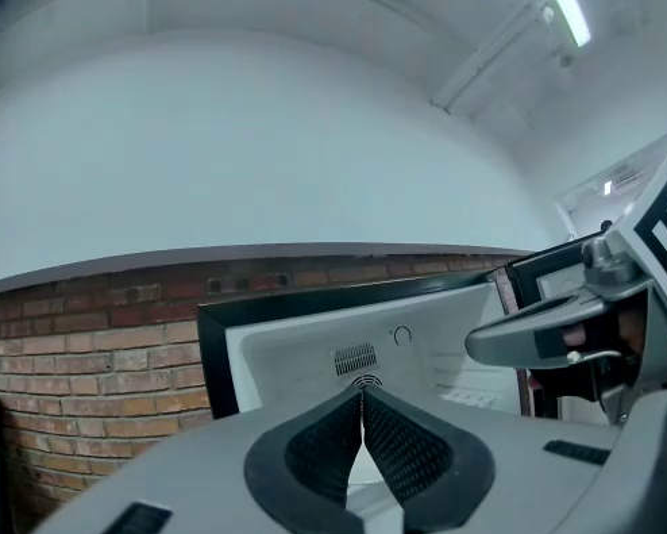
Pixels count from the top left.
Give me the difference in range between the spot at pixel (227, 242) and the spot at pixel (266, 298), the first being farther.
11.4 in.
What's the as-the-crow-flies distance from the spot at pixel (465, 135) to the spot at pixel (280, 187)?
68.5 in.
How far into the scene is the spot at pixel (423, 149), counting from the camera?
37.5 in.
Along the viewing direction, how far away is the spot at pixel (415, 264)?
31.6 in.
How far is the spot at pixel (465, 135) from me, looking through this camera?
54.3 in.
